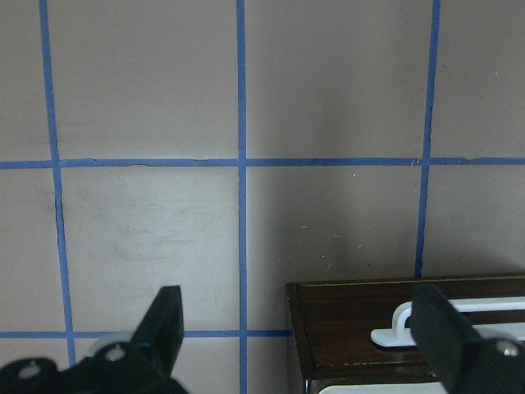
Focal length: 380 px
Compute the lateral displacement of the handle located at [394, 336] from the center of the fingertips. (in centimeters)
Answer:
10.0 cm to the right
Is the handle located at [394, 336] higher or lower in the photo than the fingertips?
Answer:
lower
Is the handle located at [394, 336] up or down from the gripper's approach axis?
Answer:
down
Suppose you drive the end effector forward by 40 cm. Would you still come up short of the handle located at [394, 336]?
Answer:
nope
